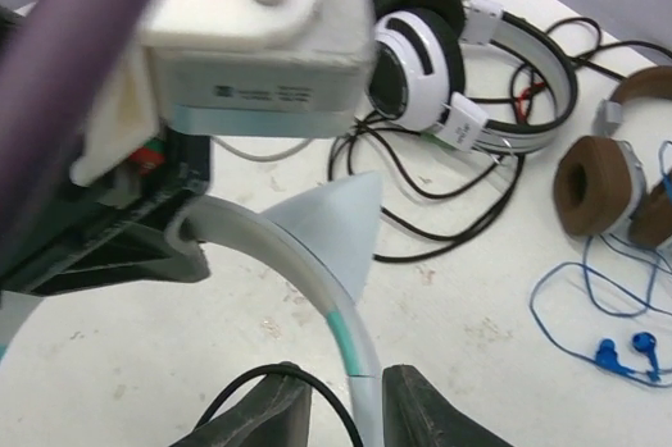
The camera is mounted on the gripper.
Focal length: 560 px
If this image were mirrored left-to-right, would the brown headphones at column 605, row 203 then be to the right or left of the black-and-white headphones at column 425, row 28?
A. left B. right
Answer: A. left
Coming at the brown headphones at column 605, row 203 from the side nearest the gripper: is that from the right or left in the image?
A. right B. left
Answer: B. left
